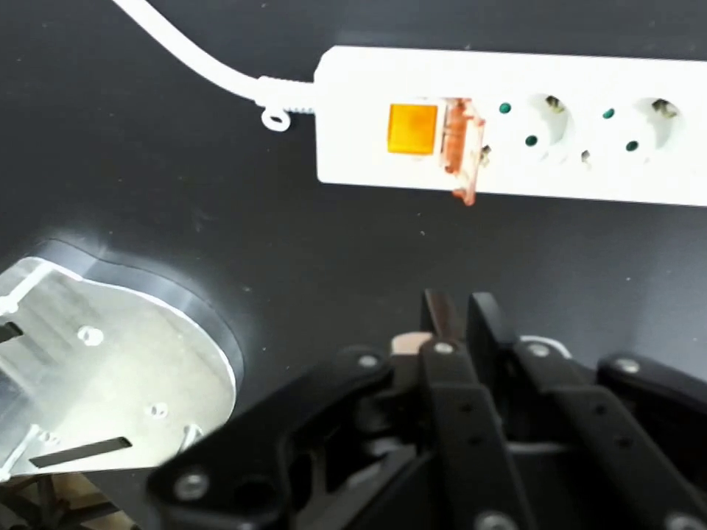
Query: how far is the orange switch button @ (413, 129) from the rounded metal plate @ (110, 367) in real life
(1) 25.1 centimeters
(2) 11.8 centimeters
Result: 1
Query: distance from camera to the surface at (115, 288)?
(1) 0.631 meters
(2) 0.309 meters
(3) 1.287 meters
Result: 2
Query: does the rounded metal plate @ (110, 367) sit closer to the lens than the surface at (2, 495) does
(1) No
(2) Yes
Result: 2
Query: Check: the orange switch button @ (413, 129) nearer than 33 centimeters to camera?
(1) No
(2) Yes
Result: 2
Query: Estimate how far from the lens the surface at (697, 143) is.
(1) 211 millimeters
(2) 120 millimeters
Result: 1
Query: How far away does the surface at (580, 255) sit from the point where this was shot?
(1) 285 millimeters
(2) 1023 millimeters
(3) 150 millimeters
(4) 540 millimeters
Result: 1
